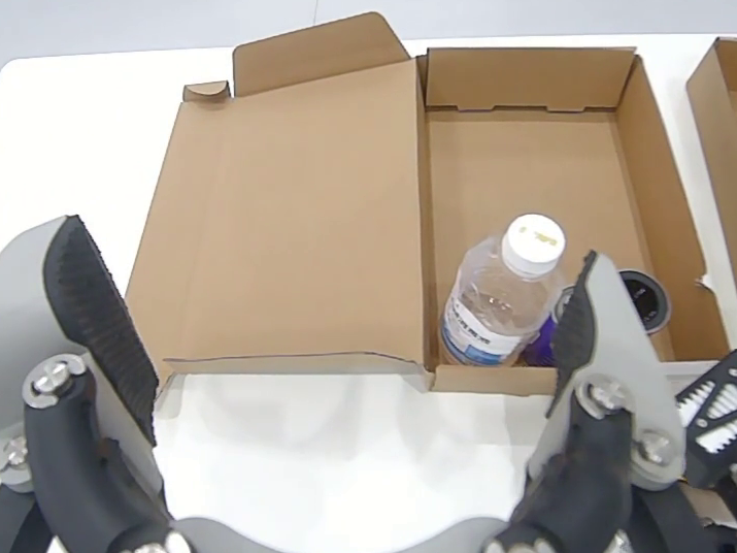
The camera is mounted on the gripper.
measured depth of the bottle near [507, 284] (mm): 285
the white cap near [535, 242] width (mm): 30
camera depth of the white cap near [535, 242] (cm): 26
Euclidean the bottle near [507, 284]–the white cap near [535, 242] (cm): 4
